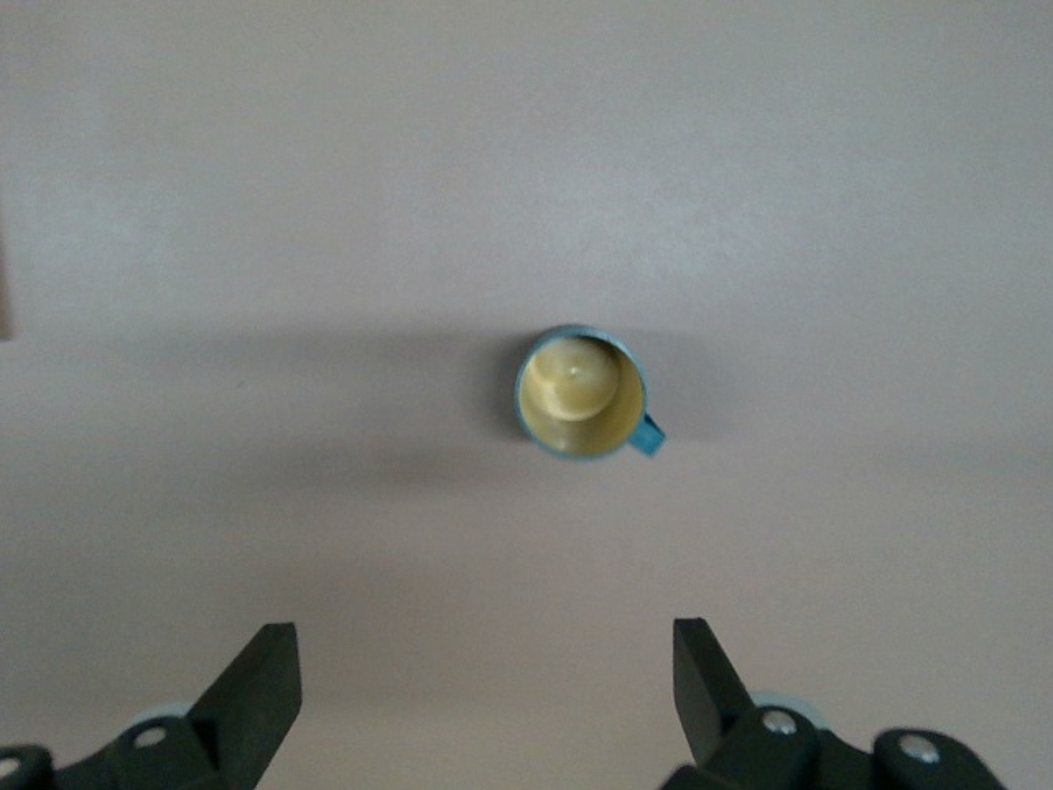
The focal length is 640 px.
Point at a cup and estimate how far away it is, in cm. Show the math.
Location: (579, 382)
Edge pixels: (515, 395), (646, 388)
Size in the image = √((646 − 515)² + (395 − 388)²) = 131 px
True size ≈ 9.6 cm
Distance from the camera = focal length × true size / size in the image = 640 × 9.6 / 131 = 46.9 cm
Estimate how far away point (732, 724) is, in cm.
11.1
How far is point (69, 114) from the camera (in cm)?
45.5
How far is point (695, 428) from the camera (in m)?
0.494
